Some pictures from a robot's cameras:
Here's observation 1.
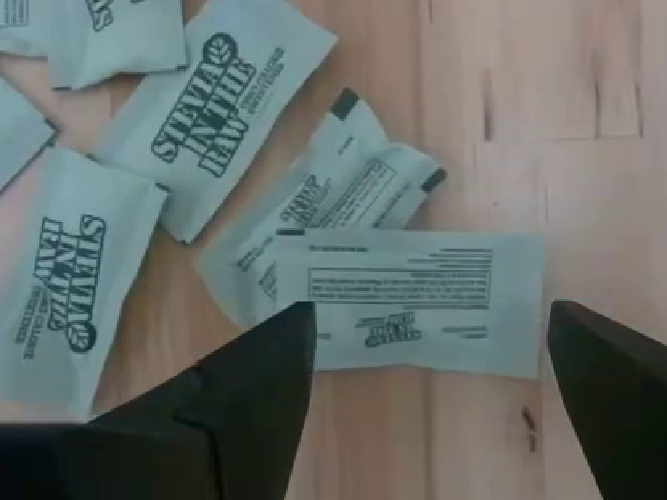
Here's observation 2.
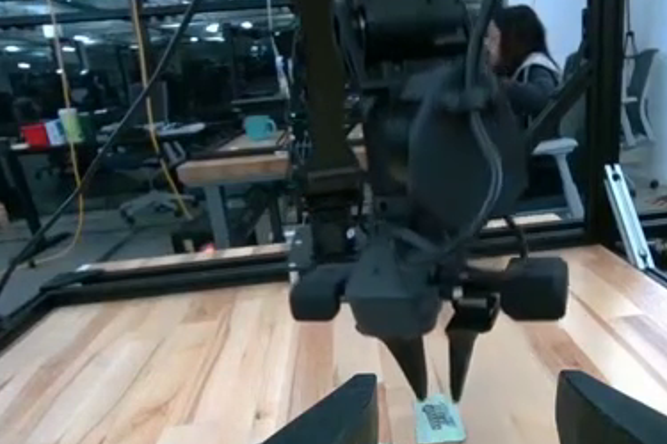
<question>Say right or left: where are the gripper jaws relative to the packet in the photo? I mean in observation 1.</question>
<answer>right</answer>
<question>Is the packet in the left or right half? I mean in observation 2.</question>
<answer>right</answer>
